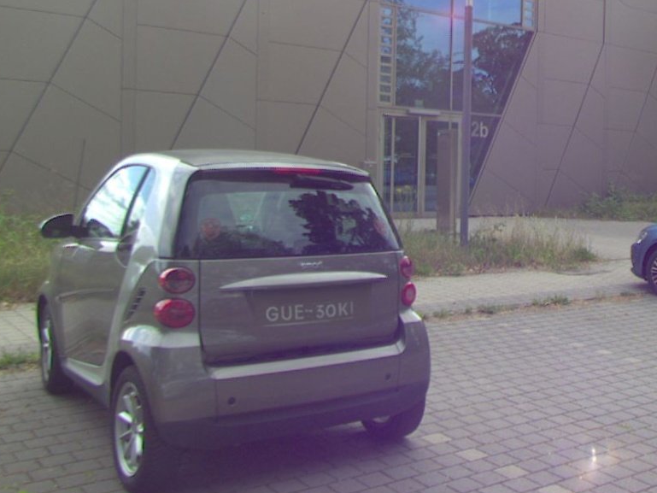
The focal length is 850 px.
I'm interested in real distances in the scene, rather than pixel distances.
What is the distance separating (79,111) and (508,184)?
425 inches

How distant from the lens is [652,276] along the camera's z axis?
10.0 m

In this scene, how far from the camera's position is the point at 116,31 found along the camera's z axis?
54.8 feet

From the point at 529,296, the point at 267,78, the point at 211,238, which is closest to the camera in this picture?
the point at 211,238

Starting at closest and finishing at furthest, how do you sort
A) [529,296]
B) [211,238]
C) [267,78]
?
[211,238]
[529,296]
[267,78]

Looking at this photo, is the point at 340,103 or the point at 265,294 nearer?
the point at 265,294

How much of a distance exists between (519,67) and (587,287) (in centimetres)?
1288

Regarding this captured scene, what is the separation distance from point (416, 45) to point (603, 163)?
88.4ft

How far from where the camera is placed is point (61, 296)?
557 cm

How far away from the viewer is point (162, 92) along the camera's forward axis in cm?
1726

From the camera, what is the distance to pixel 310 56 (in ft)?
61.6

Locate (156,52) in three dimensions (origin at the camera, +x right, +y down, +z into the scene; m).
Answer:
(-3.25, -3.65, 17.15)

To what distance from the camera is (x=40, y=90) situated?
16188 mm

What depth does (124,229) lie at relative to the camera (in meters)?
4.77

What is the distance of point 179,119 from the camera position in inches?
688

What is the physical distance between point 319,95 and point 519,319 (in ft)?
38.0

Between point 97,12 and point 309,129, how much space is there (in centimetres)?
482

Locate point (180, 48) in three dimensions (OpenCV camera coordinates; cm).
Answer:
(-284, -378, 1734)

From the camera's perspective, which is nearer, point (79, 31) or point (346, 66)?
point (79, 31)

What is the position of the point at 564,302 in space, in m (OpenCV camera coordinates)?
(2.64, 0.61, 9.28)

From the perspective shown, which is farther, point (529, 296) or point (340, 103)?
point (340, 103)

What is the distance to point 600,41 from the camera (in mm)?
23385

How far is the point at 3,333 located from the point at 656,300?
6669mm
